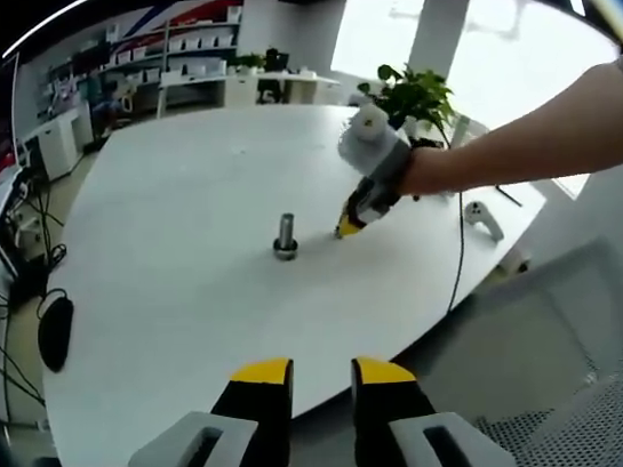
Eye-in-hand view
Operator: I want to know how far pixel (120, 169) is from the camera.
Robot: 20 in
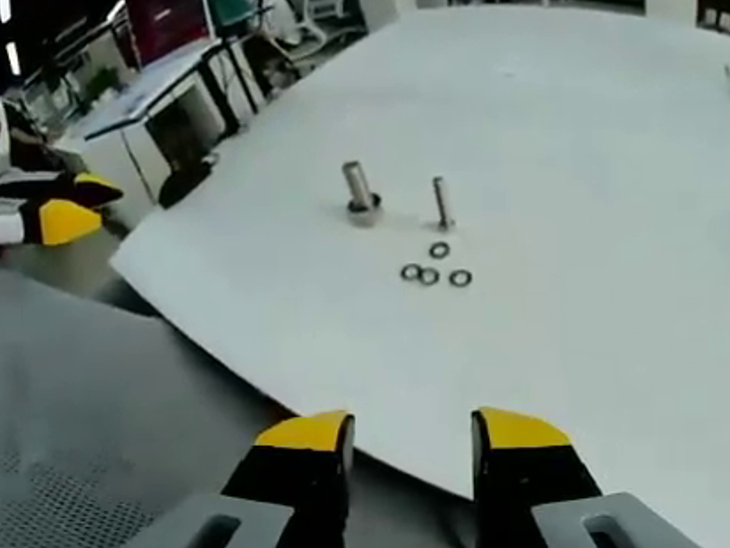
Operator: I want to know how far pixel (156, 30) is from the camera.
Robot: 26 in
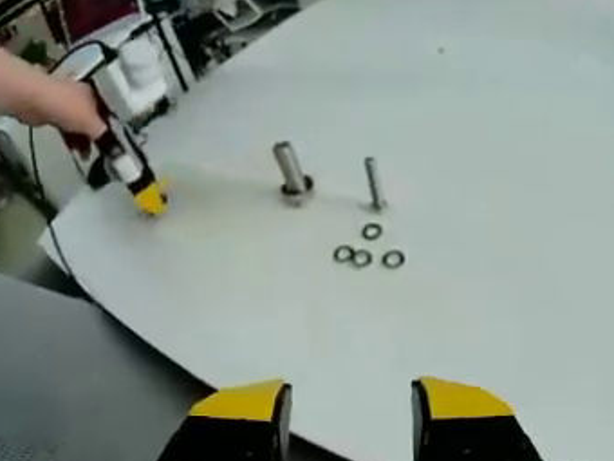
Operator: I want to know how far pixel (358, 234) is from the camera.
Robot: 14 in
